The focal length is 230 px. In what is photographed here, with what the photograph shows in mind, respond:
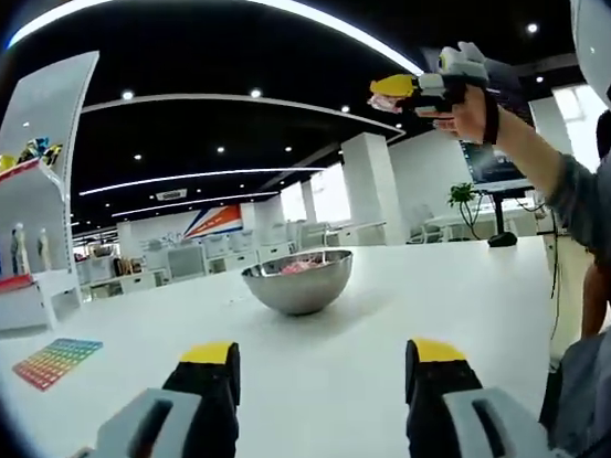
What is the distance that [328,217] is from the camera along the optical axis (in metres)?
6.00

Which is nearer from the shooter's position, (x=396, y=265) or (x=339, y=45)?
(x=396, y=265)

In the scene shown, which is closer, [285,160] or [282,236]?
[282,236]

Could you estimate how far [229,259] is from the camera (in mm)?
2400

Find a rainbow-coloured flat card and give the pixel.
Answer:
(60, 361)

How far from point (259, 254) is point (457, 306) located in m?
2.44

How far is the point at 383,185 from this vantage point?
4389 mm

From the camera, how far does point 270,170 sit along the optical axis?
5750 mm

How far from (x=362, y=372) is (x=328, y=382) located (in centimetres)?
3.5

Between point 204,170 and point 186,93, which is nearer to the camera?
point 186,93

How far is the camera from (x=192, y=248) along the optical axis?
2.14m

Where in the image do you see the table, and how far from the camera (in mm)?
(325,332), 303 mm

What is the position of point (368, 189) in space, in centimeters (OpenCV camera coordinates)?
(123.4, -78.9, 443.7)

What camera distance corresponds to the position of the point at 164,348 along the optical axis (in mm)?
292

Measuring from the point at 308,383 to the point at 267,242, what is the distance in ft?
8.61

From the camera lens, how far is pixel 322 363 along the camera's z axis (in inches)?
8.90

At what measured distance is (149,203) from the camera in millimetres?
5574

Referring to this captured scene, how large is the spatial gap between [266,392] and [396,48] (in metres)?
2.80

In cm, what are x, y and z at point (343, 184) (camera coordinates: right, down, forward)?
(93.9, -111.8, 576.3)

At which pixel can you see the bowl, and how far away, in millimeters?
[296,279], 321 millimeters

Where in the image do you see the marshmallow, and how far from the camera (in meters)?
(382, 104), 0.279 meters
